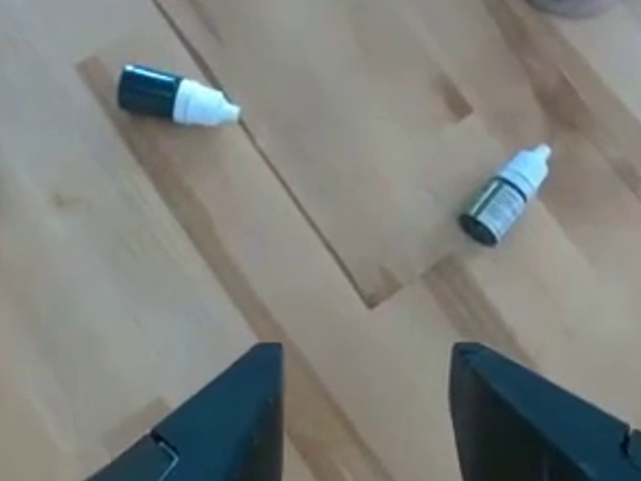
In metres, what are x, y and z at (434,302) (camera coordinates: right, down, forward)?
(0.047, 0.025, 0.290)

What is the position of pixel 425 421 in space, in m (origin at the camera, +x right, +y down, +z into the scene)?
(0.042, 0.073, 0.281)

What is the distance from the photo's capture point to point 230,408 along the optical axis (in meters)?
0.081

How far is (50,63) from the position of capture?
296 mm

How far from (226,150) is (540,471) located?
0.781 ft

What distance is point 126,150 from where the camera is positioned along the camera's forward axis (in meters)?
0.292

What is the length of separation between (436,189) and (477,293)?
4.7 cm

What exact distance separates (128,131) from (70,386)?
0.106m

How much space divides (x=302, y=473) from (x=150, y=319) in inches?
3.36

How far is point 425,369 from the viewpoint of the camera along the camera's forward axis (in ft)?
0.934

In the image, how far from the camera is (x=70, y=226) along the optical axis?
28.5 cm

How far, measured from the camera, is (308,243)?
0.953ft

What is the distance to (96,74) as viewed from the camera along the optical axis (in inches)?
11.69

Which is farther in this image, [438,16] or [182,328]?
[438,16]

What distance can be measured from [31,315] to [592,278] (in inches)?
9.07

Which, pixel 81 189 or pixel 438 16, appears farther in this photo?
pixel 438 16

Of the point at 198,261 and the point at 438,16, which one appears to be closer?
the point at 198,261

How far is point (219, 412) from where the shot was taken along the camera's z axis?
0.260ft

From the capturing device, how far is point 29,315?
27.7cm

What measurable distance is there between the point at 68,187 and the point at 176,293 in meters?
0.062

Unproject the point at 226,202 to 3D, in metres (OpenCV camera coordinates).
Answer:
(-0.039, -0.015, 0.291)
